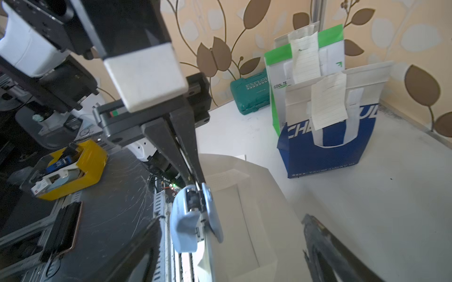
Relative to my gripper, is the blue bag at [328, 146] on the left or the right?
A: right B: left
A
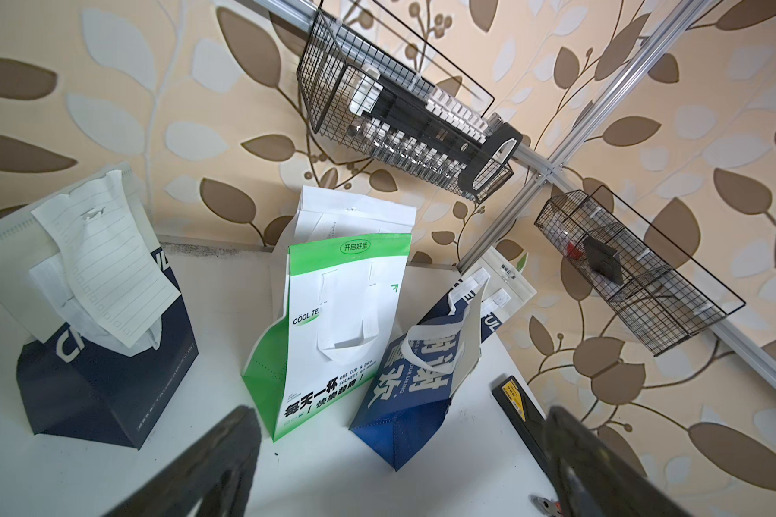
Relative to my gripper, is the navy bag at [103, 375] on the left or the right?
A: left B: right
A
